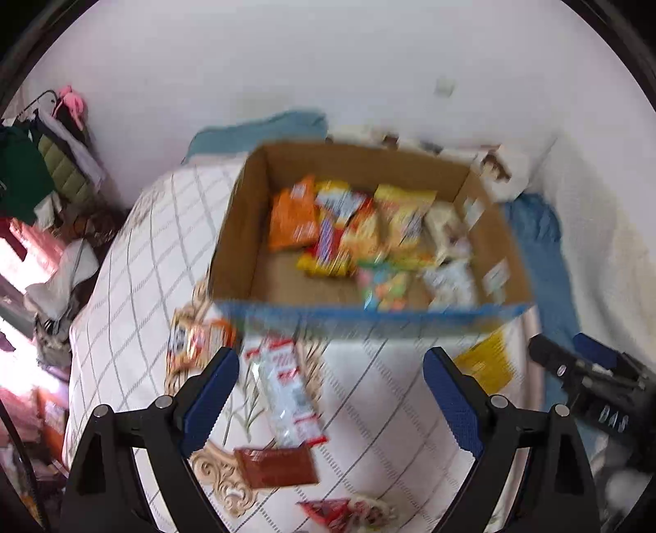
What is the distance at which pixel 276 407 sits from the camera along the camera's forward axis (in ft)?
0.987

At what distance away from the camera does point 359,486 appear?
0.245m

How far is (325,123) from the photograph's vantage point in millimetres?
1060

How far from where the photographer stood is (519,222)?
0.920 metres

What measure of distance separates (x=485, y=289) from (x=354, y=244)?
0.693 ft

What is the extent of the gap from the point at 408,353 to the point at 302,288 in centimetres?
18.1

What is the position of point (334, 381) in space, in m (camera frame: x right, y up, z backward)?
(0.008, -0.139, -0.316)

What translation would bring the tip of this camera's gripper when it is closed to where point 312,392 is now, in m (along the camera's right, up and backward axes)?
(-0.022, -0.118, -0.180)

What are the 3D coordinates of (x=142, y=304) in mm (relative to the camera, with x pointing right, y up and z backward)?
(-324, -48, -352)

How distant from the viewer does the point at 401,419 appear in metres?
0.289

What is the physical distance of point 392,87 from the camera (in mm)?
890

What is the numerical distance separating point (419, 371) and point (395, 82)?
116.6 cm

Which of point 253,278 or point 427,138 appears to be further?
point 427,138

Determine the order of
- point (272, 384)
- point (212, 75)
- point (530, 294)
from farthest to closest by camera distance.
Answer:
point (212, 75)
point (272, 384)
point (530, 294)

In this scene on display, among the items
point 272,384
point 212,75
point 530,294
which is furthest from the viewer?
point 212,75

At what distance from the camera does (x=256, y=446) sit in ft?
0.885

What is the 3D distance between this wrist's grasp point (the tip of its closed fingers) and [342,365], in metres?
0.213

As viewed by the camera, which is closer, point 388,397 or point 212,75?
point 388,397

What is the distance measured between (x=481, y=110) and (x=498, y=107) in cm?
10.4

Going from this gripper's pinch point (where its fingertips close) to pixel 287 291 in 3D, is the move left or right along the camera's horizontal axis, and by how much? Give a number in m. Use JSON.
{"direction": "left", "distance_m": 0.061}

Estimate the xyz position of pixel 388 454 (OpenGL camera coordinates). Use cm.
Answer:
(7.9, -23.6, -26.8)

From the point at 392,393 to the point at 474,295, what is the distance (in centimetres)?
19.3

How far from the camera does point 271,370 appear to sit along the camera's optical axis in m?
0.323

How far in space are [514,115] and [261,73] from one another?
4.148 ft

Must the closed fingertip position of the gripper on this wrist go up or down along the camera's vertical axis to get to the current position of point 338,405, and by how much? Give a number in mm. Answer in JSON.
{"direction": "down", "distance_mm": 134}

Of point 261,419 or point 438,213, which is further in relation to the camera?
point 438,213

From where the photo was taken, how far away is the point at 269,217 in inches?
16.89
